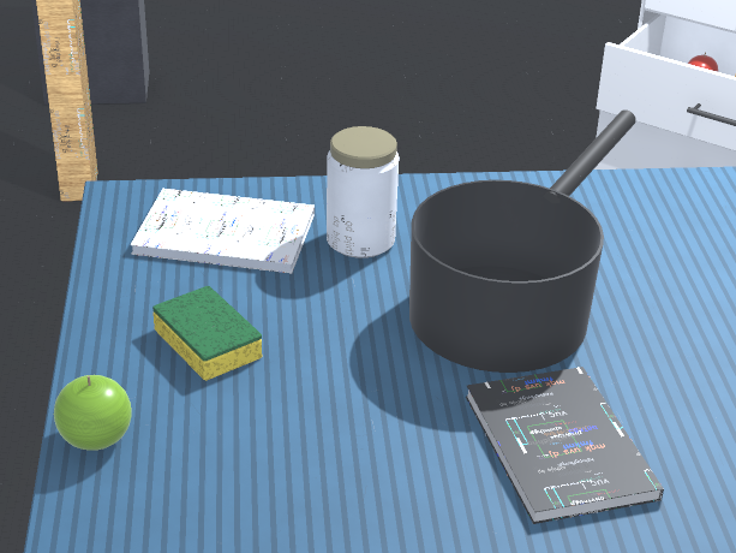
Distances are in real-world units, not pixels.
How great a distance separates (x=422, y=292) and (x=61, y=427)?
39.6 centimetres

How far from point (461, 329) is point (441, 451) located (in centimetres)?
14.4

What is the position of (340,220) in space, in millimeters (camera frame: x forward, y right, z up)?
(1531, -32, 64)

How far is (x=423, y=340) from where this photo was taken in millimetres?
1425

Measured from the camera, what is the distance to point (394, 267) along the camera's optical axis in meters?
1.544

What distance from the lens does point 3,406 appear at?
2638 millimetres

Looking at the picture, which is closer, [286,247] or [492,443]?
[492,443]

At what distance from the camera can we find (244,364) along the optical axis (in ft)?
4.539

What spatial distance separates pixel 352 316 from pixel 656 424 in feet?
1.134

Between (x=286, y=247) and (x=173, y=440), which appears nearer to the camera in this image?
(x=173, y=440)

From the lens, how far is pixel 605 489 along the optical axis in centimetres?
122.7

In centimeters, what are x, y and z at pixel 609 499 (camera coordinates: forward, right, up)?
(122.1, 22.0, -20.3)

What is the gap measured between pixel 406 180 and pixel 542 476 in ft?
1.871

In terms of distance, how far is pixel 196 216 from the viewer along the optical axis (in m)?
1.597

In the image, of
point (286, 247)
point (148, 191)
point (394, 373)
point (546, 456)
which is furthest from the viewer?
point (148, 191)

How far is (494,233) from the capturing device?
1.520m

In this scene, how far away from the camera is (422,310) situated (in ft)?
4.617
